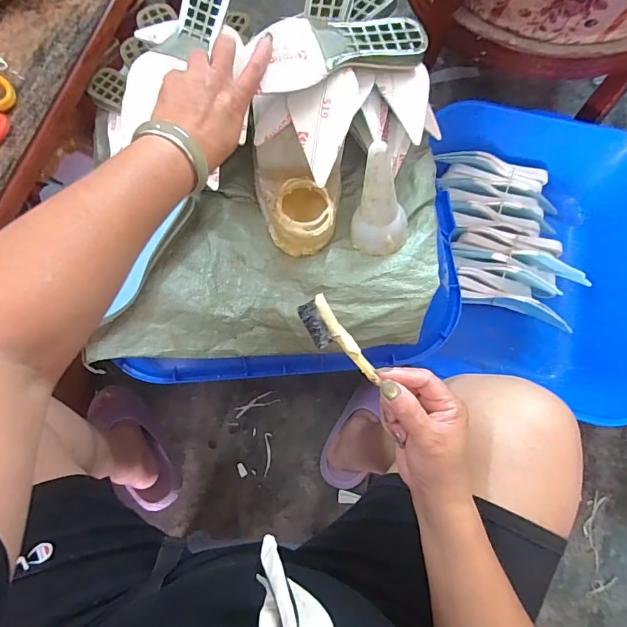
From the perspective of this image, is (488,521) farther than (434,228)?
No

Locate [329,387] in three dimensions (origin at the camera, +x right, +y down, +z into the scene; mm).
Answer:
(32, 157, 887)

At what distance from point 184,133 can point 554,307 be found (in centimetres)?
91.5

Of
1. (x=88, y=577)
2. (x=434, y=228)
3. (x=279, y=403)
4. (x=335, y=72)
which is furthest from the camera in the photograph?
(x=279, y=403)

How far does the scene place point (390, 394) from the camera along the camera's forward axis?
0.35 metres

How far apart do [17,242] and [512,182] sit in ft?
3.21

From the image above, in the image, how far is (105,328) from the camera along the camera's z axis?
526mm

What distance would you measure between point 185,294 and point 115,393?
1.514 ft

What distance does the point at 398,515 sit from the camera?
1.505ft

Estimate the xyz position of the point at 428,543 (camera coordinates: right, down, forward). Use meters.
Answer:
(0.102, 0.206, 0.380)

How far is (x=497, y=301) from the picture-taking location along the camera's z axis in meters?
0.92

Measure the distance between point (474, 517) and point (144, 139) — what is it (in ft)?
1.38

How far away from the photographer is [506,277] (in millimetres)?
891

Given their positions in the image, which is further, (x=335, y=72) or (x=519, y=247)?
(x=519, y=247)

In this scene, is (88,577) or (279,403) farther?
(279,403)

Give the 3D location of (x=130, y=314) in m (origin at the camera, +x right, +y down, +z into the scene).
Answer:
(-0.236, 0.002, 0.528)

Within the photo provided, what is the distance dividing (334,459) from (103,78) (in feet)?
2.43

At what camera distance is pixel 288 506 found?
845 mm

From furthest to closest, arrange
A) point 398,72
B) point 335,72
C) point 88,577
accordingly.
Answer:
1. point 398,72
2. point 335,72
3. point 88,577

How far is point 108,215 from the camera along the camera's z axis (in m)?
0.28

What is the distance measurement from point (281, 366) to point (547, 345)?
0.62 meters

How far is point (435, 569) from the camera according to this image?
37.1 cm

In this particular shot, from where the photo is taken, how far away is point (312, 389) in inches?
34.84
